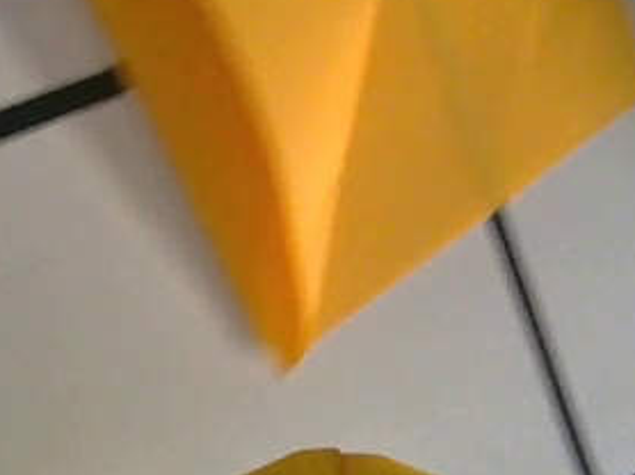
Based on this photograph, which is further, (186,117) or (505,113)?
(505,113)

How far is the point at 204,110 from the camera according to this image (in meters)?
0.121

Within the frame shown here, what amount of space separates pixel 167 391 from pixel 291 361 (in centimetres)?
1.8

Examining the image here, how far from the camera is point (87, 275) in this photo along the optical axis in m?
0.114

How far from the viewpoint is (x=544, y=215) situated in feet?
0.510

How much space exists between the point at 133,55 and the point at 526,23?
7.2 centimetres

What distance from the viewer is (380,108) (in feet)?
0.451

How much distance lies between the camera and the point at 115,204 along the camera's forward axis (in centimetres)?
11.6

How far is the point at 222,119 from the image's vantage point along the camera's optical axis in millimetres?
122

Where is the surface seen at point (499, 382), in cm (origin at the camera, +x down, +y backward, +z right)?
(2.3, -15.0, 3.0)

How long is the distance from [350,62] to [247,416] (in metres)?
0.053

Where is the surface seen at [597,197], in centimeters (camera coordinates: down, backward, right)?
(-0.7, -16.3, 5.0)

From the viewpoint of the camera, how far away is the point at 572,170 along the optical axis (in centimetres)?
15.9

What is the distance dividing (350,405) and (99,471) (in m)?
0.038

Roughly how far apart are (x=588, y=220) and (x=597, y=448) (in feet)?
0.132

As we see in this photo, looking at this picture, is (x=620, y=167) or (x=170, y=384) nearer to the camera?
(x=170, y=384)

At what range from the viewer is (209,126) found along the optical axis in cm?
12.1

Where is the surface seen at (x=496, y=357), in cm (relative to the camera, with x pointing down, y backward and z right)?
(1.9, -15.0, 2.9)

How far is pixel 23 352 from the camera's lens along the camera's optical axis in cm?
11.0

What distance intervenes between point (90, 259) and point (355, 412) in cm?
4.6
